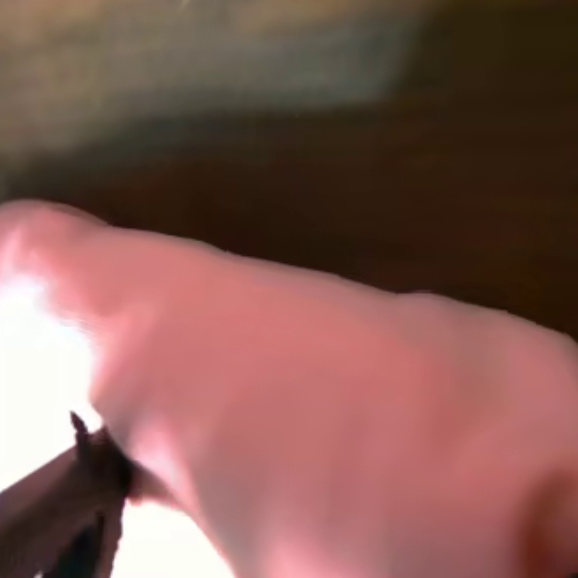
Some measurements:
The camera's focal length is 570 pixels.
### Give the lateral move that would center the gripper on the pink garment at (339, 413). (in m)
Right: 0.001 meters

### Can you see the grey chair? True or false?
False

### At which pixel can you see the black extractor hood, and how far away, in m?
Not in this picture

